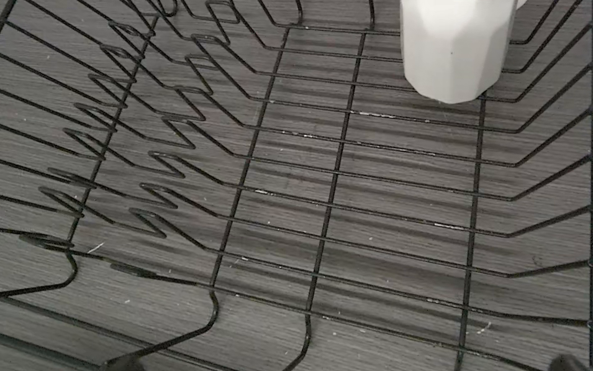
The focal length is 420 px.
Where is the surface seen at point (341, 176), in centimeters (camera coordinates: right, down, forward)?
(4.0, -0.8, 36.0)

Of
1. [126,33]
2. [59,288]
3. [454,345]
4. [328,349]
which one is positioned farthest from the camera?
[126,33]

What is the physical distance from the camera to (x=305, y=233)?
0.336 meters

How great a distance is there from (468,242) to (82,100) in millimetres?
418

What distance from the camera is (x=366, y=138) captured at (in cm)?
36.3

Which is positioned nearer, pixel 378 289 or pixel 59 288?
pixel 378 289

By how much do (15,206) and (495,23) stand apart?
474 mm

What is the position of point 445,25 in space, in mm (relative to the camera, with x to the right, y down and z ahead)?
(93, -93, 242)

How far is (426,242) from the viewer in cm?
32.5

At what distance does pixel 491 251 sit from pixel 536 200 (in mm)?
52

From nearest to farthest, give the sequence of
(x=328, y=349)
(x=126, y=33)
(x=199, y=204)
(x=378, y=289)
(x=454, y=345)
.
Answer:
(x=454, y=345)
(x=378, y=289)
(x=328, y=349)
(x=199, y=204)
(x=126, y=33)

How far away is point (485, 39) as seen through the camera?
248 mm

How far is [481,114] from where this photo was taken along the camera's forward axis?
31.8cm

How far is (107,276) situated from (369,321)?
0.777 feet

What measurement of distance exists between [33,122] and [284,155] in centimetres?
29.7

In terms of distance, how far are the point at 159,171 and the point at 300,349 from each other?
0.197 metres

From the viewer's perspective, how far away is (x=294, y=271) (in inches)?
12.87

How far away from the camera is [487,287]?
30.3 cm

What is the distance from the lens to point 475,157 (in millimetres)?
328

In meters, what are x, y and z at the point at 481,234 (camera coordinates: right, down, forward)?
(0.144, 0.036, 0.313)

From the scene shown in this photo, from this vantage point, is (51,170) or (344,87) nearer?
(344,87)

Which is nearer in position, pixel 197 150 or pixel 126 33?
pixel 197 150

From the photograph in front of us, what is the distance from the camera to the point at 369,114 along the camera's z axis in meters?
0.341
